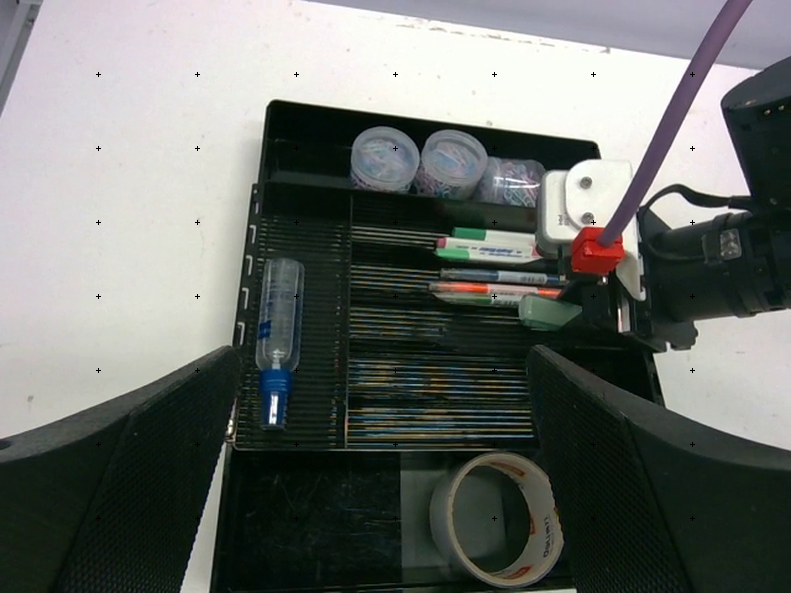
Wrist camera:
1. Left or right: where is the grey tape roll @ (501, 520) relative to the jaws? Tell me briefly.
Right, I think.
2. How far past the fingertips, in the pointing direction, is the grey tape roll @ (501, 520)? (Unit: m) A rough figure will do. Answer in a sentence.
That'd be 0.04 metres.
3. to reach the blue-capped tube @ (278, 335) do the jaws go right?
no
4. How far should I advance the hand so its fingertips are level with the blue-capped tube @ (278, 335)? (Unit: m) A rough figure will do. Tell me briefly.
0.14 metres more.
